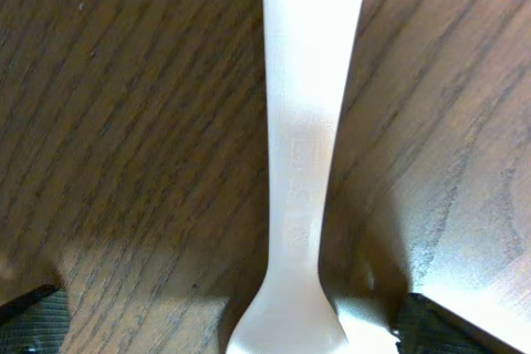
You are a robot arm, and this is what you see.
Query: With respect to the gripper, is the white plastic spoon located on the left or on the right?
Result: right
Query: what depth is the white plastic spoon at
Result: approximately 0.091 meters
